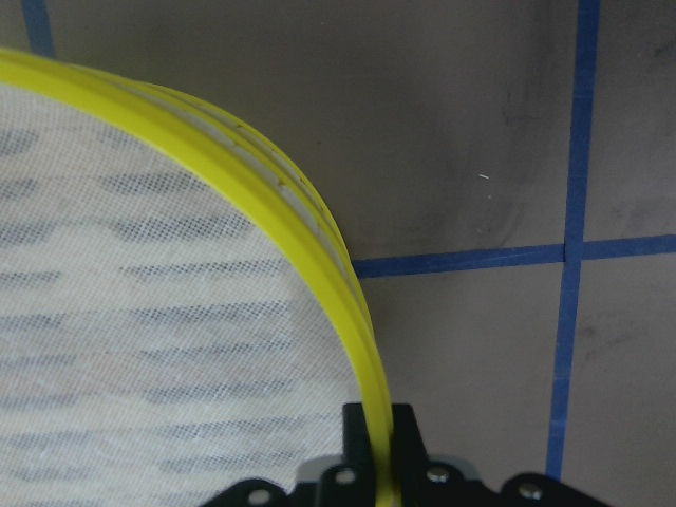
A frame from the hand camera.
depth of the surface at [262, 127]
A) 8.8in B) 4.2in C) 38.7in D) 18.4in
Answer:
A
Along the viewing direction, how far away is the surface at [18, 214]?
A) 11.2in B) 2.7in C) 22.6in D) 5.5in
Answer:
D
What's the range from the camera to the surface at [619, 301]?
A) 10.3in B) 21.4in
Answer:
A
Give me the range from the camera to the surface at [222, 324].
A) 2.8in B) 4.1in C) 6.0in D) 8.8in
Answer:
C
Let me check the distance from the surface at [262, 127] to the surface at [402, 68].
A) 1.5in B) 2.7in
Answer:
B
Tell me which of the surface at [484, 439] and the surface at [402, 68] is more distant from the lens.
A) the surface at [402, 68] B) the surface at [484, 439]
Answer:
B
